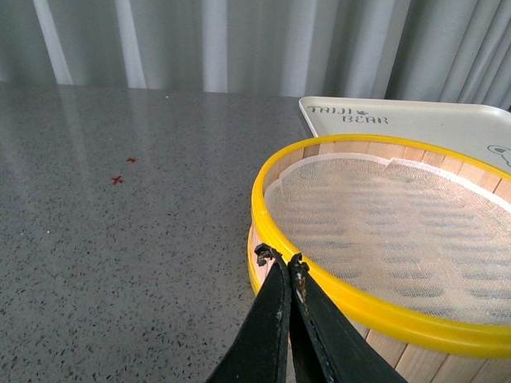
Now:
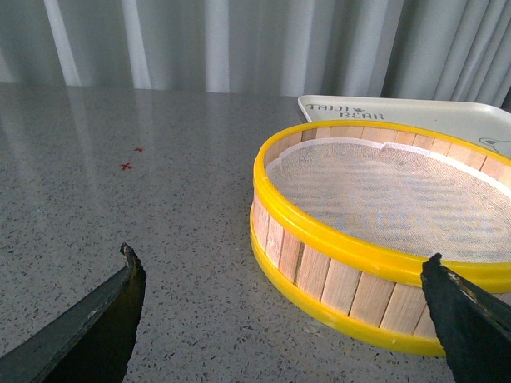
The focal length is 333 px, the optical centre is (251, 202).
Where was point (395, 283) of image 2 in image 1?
[408, 344]
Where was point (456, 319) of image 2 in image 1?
on the gripper
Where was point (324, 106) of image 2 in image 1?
[327, 109]
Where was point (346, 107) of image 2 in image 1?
[349, 110]
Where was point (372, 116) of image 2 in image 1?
[376, 119]
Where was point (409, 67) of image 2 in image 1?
[415, 67]
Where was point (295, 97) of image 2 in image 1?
[295, 98]
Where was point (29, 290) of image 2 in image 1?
[8, 333]
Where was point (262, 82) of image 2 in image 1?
[262, 81]
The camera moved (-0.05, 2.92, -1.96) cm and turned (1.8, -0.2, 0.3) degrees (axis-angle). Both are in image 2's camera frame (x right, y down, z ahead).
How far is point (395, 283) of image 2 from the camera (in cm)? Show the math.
In image 1: (408, 344)
Lens distortion: small
Without the rotation = (408, 344) rotated by (-1.8, 0.2, -0.3) degrees = (412, 356)
Disparity in y = 356 - 283 = 73 px
Pixels from centre = 356 - 202 = 154 px
Depth = (focal length · move down - pixels from centre · move ahead) / disparity = (333 · 2.92 - 154 · (-1.96)) / 73 = (972.36 - (-301.84)) / 73 = 1274.2 / 73 = 17.5 cm
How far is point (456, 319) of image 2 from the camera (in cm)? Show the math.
In image 1: it moves with the camera, so can't triangulate
Depth by eye ≈ 8.5 cm
